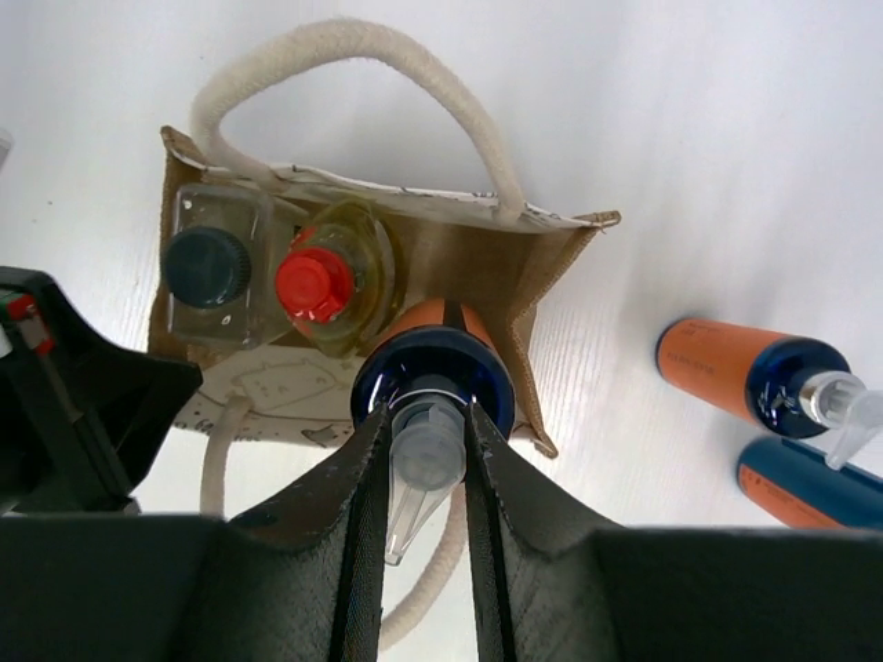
Q: Jaw opening for the red cap located at (313, 279) (inches)?
A: Approximately 1.2 in.
Q: Pick the farther one: the red cap located at (313, 279) or the canvas bag located at (507, 248).
A: The canvas bag.
